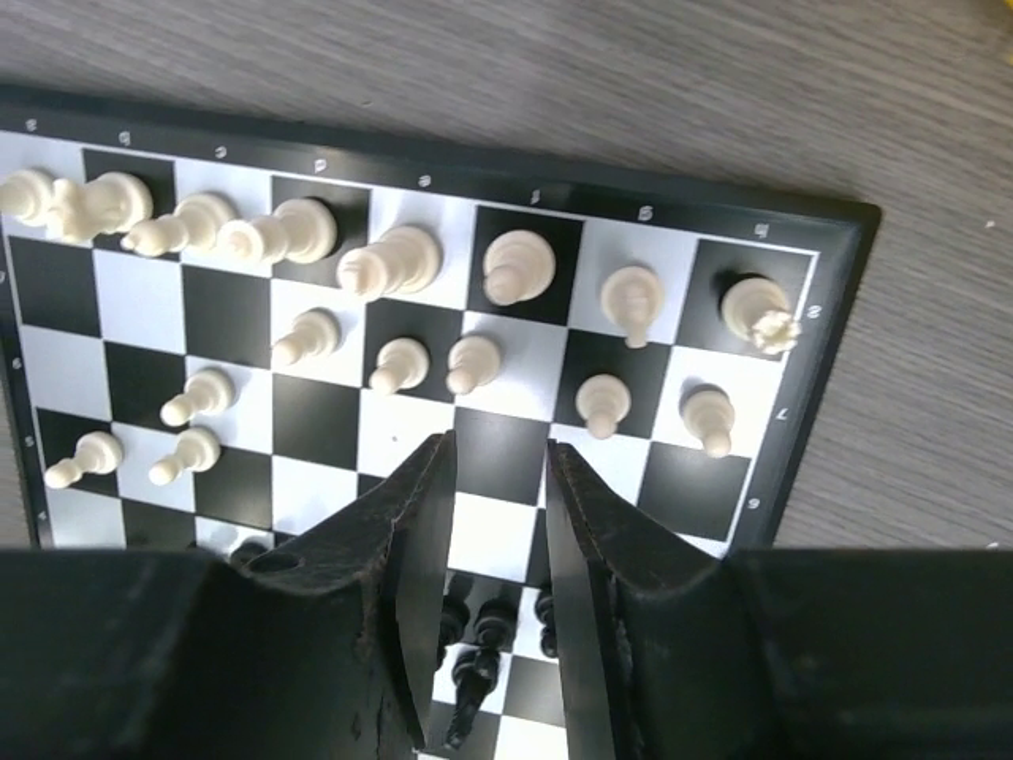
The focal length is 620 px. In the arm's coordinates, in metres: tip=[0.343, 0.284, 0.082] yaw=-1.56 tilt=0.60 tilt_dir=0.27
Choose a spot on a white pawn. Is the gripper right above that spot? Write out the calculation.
White pawn: at (97, 452)
Where the gripper would land: (525, 393)
Gap right in the picture ≈ -0.153 m
Gap up in the picture ≈ -0.028 m
Picture right, in the arm's axes = (cos(yaw), sin(yaw)) = (cos(-1.56), sin(-1.56)) = (0.011, -1.000)
Picture up, in the arm's axes = (-sin(yaw), cos(yaw)) = (1.000, 0.011)
Move = gap right * picture right + gap up * picture up = -0.153 * (0.011, -1.000) + (-0.028) * (1.000, 0.011) = (-0.030, 0.153) m
New position = tip + move = (0.343, 0.284) + (-0.030, 0.153) = (0.313, 0.437) m
Distance to move = sqrt((-0.030)^2 + 0.153^2) = 0.156 m
Lined up (within 0.02 m)? 0.156 >= 0.02, so no
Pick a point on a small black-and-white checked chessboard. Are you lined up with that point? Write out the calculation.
Small black-and-white checked chessboard: at (106, 325)
Where the gripper would land: (525, 393)
Gap right in the picture ≈ -0.144 m
Gap up in the picture ≈ 0.017 m
Picture right, in the arm's axes = (cos(yaw), sin(yaw)) = (cos(-1.56), sin(-1.56)) = (0.011, -1.000)
Picture up, in the arm's axes = (-sin(yaw), cos(yaw)) = (1.000, 0.011)
Move = gap right * picture right + gap up * picture up = -0.144 * (0.011, -1.000) + 0.017 * (1.000, 0.011) = (0.015, 0.144) m
New position = tip + move = (0.343, 0.284) + (0.015, 0.144) = (0.358, 0.428) m
Distance to move = sqrt(0.015^2 + 0.144^2) = 0.145 m
Lined up (within 0.02 m)? 0.145 >= 0.02, so no
